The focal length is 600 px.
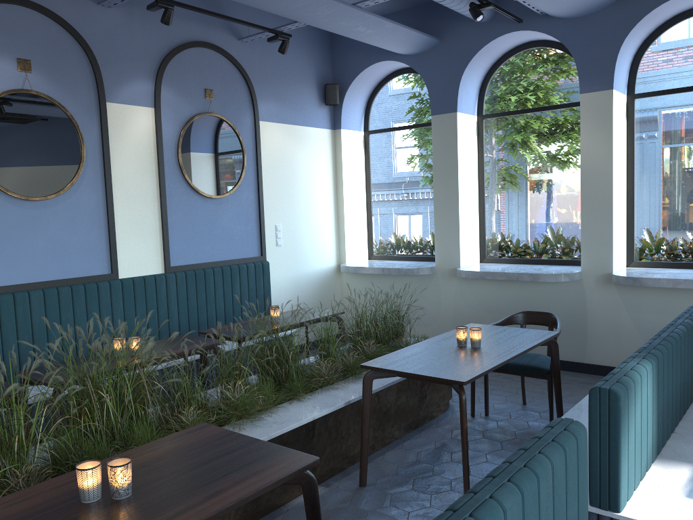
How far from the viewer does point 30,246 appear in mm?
4698

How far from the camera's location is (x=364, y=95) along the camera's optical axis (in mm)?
7644

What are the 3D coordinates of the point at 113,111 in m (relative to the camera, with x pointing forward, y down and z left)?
(5.22, -1.29, 2.03)

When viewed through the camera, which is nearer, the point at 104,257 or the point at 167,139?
the point at 104,257

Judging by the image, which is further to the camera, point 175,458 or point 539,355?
point 539,355

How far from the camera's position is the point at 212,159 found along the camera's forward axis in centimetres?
605

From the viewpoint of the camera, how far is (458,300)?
6663 millimetres

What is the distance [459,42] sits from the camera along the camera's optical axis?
637 centimetres

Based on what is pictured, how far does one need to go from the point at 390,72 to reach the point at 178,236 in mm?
3472

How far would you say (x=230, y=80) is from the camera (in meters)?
6.22

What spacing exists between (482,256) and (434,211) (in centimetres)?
79

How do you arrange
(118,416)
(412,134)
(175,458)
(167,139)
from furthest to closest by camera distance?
(412,134), (167,139), (118,416), (175,458)

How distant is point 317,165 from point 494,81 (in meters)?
2.26

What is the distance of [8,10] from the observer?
14.9ft

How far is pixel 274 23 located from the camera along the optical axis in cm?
669

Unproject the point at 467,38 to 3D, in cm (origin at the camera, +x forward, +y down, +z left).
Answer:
(632, -233, -127)

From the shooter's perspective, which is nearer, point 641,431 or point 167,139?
point 641,431

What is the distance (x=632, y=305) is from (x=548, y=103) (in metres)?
2.28

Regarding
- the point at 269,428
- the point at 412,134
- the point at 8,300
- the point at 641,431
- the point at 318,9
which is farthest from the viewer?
the point at 412,134

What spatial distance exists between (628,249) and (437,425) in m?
2.85

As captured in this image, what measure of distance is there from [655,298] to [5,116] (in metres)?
5.61

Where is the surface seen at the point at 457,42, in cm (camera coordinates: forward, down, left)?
(639, -232, -119)

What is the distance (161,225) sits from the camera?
5621 millimetres
